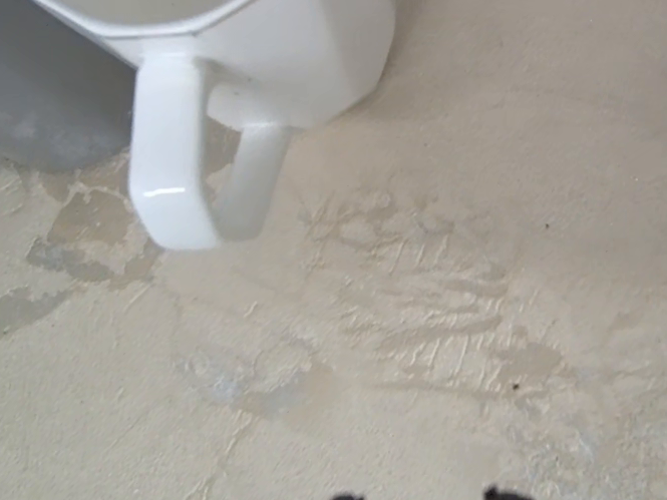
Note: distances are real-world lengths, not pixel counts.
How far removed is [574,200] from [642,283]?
33 millimetres

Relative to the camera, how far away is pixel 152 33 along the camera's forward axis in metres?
0.137

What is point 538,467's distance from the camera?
0.214 meters

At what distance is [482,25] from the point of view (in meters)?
0.234

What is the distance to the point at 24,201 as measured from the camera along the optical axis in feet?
0.878

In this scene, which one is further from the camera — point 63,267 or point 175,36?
point 63,267

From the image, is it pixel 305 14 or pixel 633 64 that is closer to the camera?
pixel 305 14

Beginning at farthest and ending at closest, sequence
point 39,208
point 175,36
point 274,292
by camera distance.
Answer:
point 39,208, point 274,292, point 175,36

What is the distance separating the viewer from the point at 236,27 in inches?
5.51

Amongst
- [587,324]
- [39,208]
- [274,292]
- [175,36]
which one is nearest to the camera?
[175,36]

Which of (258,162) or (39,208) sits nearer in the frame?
(258,162)

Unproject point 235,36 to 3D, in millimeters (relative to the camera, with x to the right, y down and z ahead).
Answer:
(-20, -43, 143)

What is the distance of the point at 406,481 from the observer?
0.223 metres

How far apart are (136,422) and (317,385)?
0.062m

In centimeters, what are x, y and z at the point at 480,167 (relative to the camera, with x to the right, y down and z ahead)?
(5.2, -2.7, 22.8)

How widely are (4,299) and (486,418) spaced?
174 mm

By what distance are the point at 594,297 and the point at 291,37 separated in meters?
0.127

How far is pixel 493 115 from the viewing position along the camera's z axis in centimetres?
22.9

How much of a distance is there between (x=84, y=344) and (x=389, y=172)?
11.9 centimetres

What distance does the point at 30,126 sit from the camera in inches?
8.67

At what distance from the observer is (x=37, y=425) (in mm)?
254

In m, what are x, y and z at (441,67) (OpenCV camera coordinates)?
(0.040, -0.062, 0.236)

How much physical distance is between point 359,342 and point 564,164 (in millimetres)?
89
